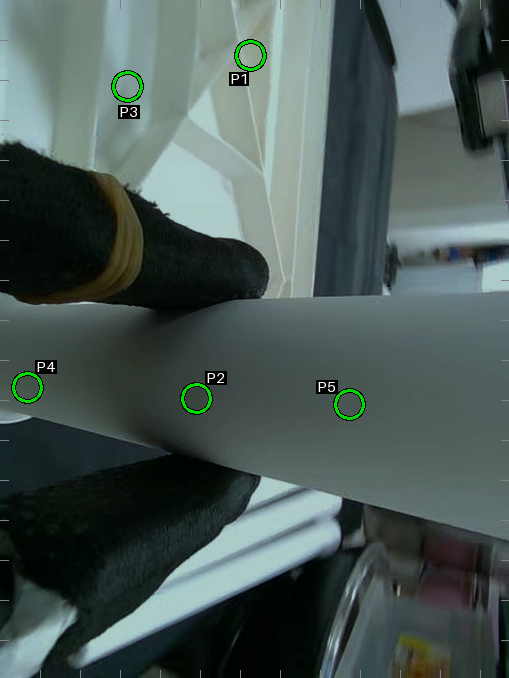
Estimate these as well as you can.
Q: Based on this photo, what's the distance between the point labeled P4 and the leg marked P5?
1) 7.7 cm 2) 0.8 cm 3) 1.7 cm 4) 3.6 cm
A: 1) 7.7 cm
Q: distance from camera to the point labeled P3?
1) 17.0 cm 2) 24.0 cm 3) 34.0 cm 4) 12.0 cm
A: 2) 24.0 cm
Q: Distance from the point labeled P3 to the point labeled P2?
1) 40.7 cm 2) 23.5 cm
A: 2) 23.5 cm
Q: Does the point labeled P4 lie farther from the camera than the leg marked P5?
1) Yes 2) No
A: 1) Yes
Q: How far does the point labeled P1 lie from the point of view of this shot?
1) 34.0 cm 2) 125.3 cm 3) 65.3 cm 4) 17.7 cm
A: 1) 34.0 cm
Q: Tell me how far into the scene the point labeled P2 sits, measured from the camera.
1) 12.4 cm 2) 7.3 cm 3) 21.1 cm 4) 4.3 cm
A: 2) 7.3 cm
